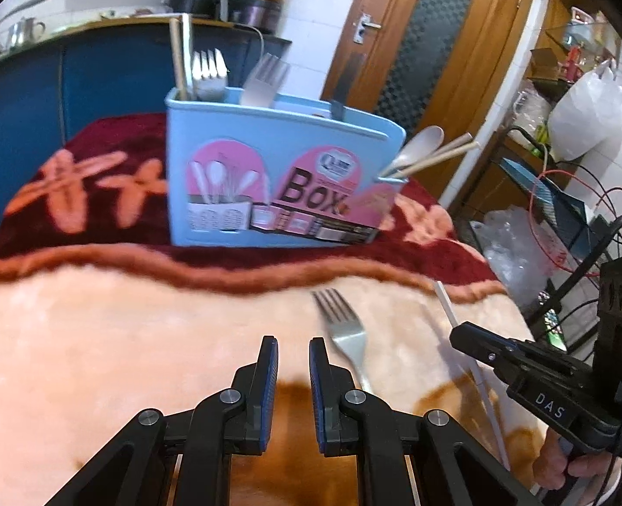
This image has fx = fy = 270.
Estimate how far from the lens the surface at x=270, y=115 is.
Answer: That's 13.6 cm.
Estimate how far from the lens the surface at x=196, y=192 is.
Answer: That's 16.1 cm.
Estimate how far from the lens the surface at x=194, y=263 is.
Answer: That's 17.5 cm.
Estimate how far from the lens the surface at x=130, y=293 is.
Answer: That's 14.1 cm.
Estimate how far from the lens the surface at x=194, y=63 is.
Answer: That's 14.8 cm.
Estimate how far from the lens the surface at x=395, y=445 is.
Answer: That's 5.3 cm.
